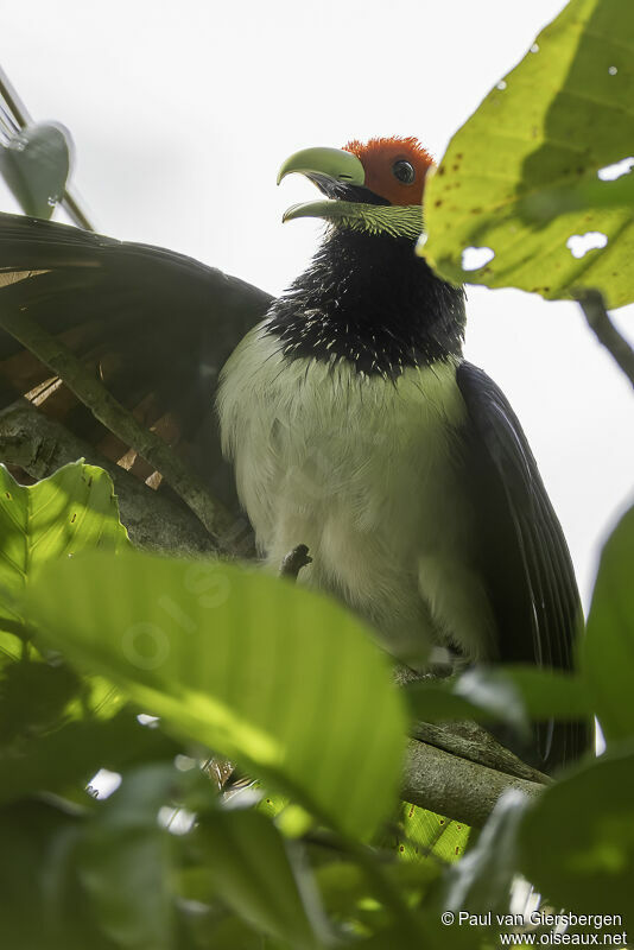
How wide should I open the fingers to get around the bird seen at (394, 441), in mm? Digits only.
112

